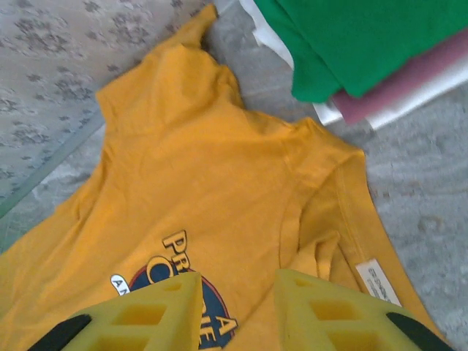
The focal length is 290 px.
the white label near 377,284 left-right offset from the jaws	Right by 10.7 centimeters
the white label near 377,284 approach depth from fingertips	8.8 centimeters
